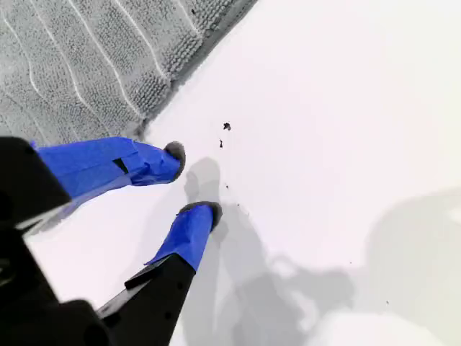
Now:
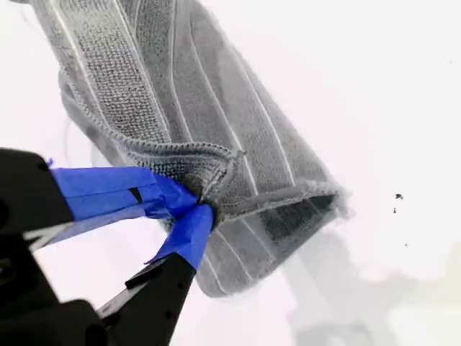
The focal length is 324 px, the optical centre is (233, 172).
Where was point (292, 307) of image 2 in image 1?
[116, 236]
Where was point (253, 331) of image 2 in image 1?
[78, 262]
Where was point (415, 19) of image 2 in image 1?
out of view
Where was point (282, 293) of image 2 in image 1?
[109, 221]
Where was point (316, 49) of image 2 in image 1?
out of view
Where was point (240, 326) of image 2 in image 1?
[67, 256]
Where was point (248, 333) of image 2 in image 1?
[73, 264]
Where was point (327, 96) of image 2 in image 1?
out of view
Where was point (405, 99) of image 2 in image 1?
out of view
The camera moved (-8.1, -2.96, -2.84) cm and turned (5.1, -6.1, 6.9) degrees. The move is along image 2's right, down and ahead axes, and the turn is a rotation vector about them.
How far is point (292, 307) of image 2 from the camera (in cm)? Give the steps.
Match in image 1: (116, 236)
Lens distortion: small
With the camera's turn undone = (116, 236) rotated by (-5.1, 6.1, -6.9) degrees = (161, 276)
Parallax in x = 161 − 292 = -131 px
Pixels from centre = 161 − 233 = -72 px
Depth = (focal length × move right − pixels from centre × move ahead) / parallax = (324 × (-8.1) − (-72) × (-2.84)) / (-131) = (-2624.4 − 204.48) / (-131) = -2828.88 / (-131) = 21.6 cm
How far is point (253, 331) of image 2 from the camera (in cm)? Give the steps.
Match in image 1: (78, 262)
Lens distortion: small
With the camera's turn undone = (78, 262) rotated by (-5.1, 6.1, -6.9) degrees = (128, 305)
Parallax in x = 128 − 253 = -125 px
Pixels from centre = 128 − 233 = -105 px
Depth = (focal length × move right − pixels from centre × move ahead) / parallax = (324 × (-8.1) − (-105) × (-2.84)) / (-125) = (-2624.4 − 298.2) / (-125) = -2922.6 / (-125) = 23.4 cm
